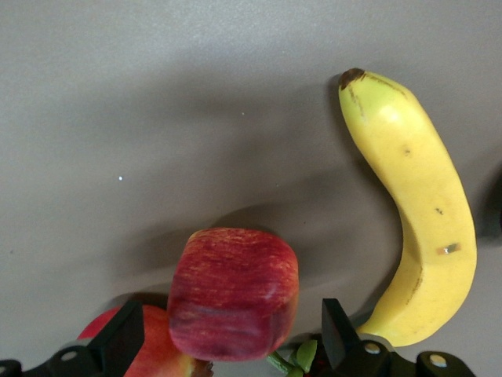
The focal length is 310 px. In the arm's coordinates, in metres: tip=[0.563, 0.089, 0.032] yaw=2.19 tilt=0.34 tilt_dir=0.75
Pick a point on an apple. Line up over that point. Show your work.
Apple: at (232, 301)
Going straight down, the gripper lands at: (234, 306)
Offset right in the image ~ 0.000 m
Offset up in the image ~ 0.019 m
Image right, in the arm's axes = (cos(yaw), sin(yaw)) = (cos(2.19), sin(2.19)) = (-0.580, 0.814)
Image up, in the arm's axes = (-sin(yaw), cos(yaw)) = (-0.814, -0.580)
Move = offset right * image right + offset up * image up = 0.000 * (-0.580, 0.814) + 0.019 * (-0.814, -0.580) = (-0.015, -0.011) m
Goal = tip + move = (0.563, 0.089) + (-0.015, -0.011) = (0.548, 0.078) m
Length of the move = sqrt((-0.015)**2 + (-0.011)**2) = 0.019 m
Lined up to begin with (within 0.02 m)? 0.019 < 0.02, so yes
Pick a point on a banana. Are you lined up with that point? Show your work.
Banana: at (393, 131)
Going straight down, the gripper lands at: (234, 306)
Offset right in the image ~ 0.076 m
Offset up in the image ~ 0.092 m
Image right, in the arm's axes = (cos(yaw), sin(yaw)) = (cos(2.19), sin(2.19)) = (-0.580, 0.814)
Image up, in the arm's axes = (-sin(yaw), cos(yaw)) = (-0.814, -0.580)
Move = offset right * image right + offset up * image up = 0.076 * (-0.580, 0.814) + 0.092 * (-0.814, -0.580) = (-0.119, 0.009) m
Goal = tip + move = (0.563, 0.089) + (-0.119, 0.009) = (0.444, 0.098) m
Length of the move = sqrt((-0.119)**2 + 0.009**2) = 0.119 m
Lined up (within 0.02 m)? 0.119 >= 0.02, so no
